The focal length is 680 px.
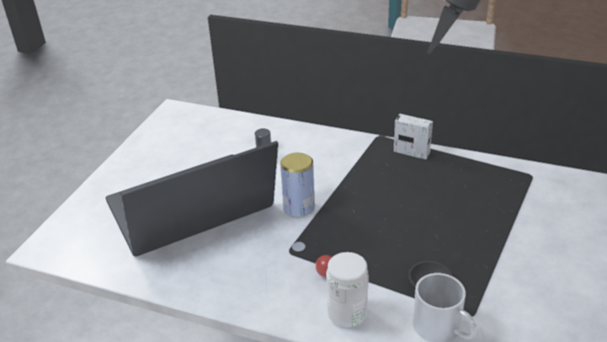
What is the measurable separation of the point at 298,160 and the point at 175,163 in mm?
352

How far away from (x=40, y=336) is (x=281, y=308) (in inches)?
56.32

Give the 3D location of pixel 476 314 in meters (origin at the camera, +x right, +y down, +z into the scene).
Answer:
(0.296, 0.245, 1.165)

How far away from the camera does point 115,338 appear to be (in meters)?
2.28

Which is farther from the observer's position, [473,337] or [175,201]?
[175,201]

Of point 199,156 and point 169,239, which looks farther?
point 199,156

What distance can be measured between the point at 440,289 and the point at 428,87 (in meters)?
0.80

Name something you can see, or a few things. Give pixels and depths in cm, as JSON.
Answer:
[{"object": "can", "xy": [297, 184], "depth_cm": 132.5}, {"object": "mug", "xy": [437, 318], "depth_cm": 108.3}, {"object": "box", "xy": [412, 136], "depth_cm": 150.0}, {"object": "laptop", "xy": [195, 199], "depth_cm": 126.6}]

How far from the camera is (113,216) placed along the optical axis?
140.3 centimetres

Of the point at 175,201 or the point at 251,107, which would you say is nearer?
the point at 175,201

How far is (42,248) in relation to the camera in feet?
4.38

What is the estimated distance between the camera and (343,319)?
1135mm

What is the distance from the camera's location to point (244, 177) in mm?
1291

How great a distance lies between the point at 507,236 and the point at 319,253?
364mm

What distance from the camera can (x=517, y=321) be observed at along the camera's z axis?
1.15 metres

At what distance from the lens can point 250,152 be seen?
4.088 feet

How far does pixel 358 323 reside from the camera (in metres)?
1.15

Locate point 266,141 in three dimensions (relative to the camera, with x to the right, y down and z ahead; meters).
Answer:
(-0.083, -0.067, 1.526)
